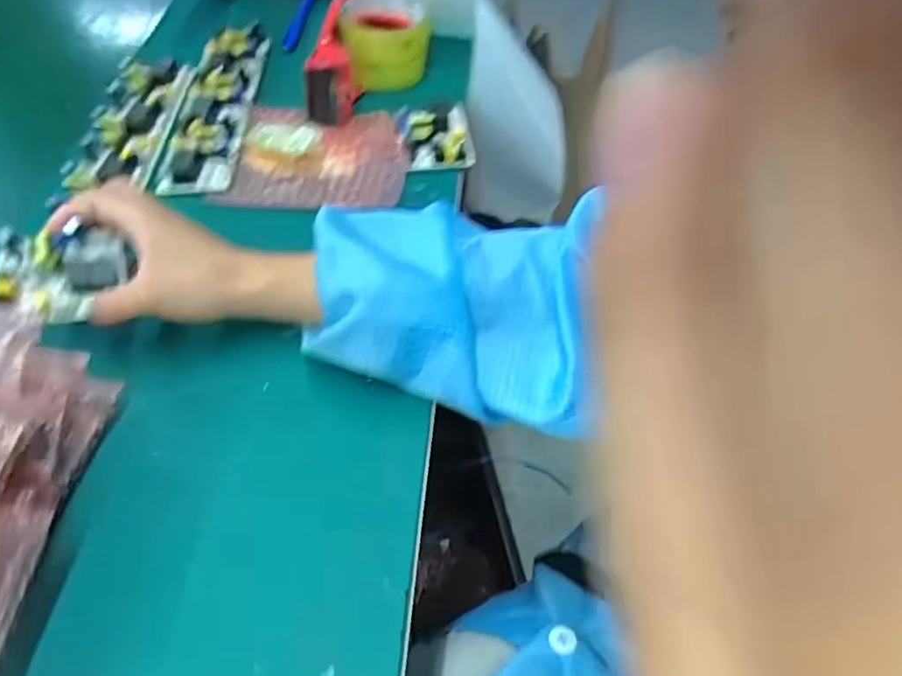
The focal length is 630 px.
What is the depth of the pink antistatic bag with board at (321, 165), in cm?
52.8
